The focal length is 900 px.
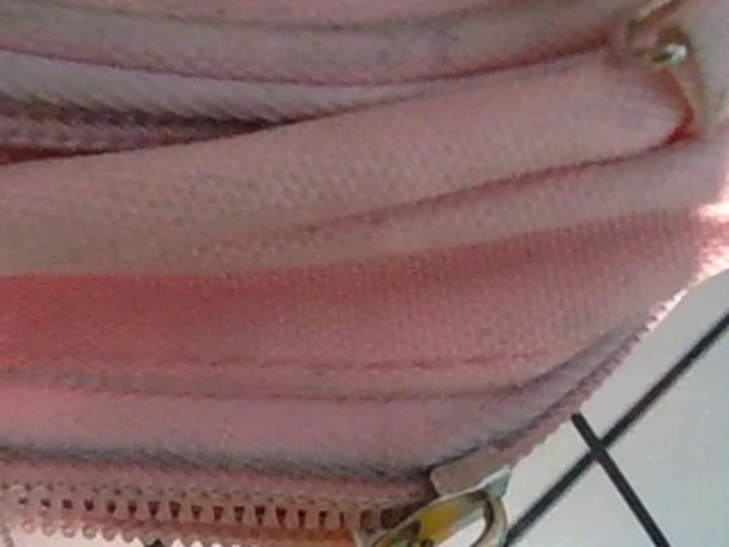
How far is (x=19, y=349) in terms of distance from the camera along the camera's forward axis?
101mm

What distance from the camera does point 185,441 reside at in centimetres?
10.1

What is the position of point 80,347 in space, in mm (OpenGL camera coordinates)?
(-32, -8, -102)

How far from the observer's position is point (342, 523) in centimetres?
9.7

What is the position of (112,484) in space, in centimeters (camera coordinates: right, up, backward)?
(-2.8, -2.4, -10.2)

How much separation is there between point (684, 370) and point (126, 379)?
183 mm

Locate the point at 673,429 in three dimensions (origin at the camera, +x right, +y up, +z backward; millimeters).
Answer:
(83, -42, -237)

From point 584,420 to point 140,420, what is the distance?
151 millimetres

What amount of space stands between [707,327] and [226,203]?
0.194 metres

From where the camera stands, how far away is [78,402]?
0.333ft

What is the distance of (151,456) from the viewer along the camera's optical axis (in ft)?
0.333

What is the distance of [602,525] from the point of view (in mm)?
221

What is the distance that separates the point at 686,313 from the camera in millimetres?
249

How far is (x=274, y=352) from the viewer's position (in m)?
0.102

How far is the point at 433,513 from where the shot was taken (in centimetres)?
9.5
